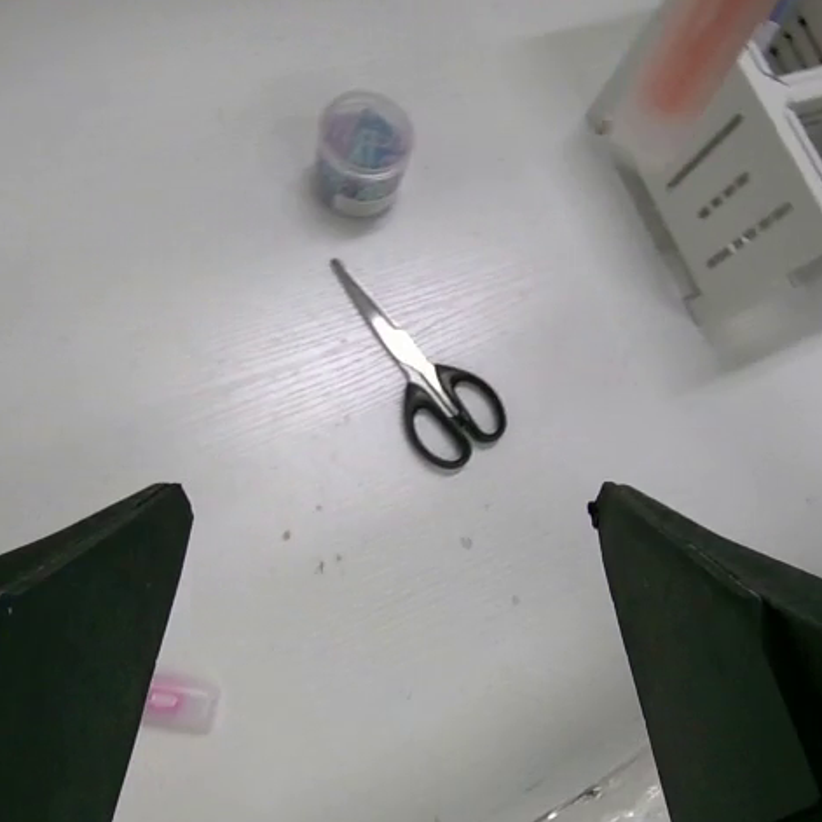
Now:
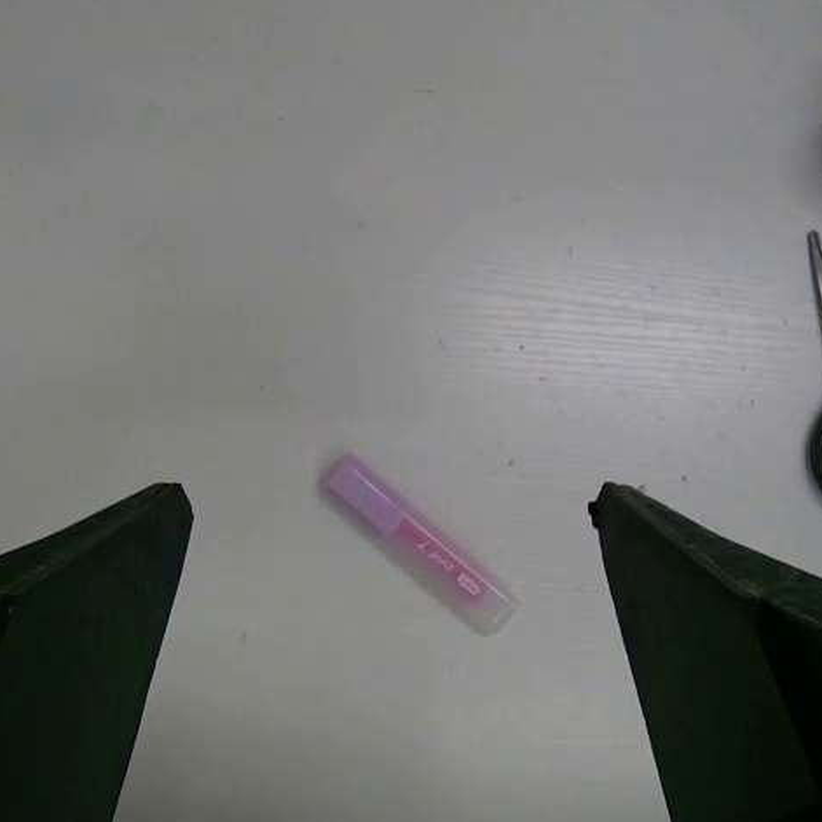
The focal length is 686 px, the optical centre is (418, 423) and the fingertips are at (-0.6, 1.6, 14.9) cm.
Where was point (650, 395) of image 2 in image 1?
[257, 453]
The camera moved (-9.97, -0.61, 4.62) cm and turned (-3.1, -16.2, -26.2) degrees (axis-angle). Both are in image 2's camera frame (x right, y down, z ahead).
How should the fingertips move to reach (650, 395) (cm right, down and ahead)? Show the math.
In image 1: (257, 453)
Lens distortion: small
Without the rotation = (257, 453) rotated by (3.1, 16.2, 26.2) degrees = (459, 387)
Shift in x = 459 − 650 = -191 px
Pixels from centre = 459 − 418 = 41 px
Depth = (focal length × move right − pixels from centre × move ahead) ÷ shift = (686 × (-9.97) − 41 × 4.62) ÷ (-191) = (-6839.42 − 189.42) ÷ (-191) = -7028.84 ÷ (-191) = 36.8 cm
Right of the camera = (x − centre x) × depth ÷ focal length = (650 − 418) × 36.8 ÷ 686 = 12.4 cm
Down from the camera = (y − centre y) × depth ÷ focal length = (395 − 423) × 36.8 ÷ 686 = -1.5 cm
Offset = (right, down, depth) − fingertips = (12.4, -1.5, 36.8) − (-0.6, 1.6, 14.9) = (13.0, -3.1, 21.9) cm
Between the fingers? no
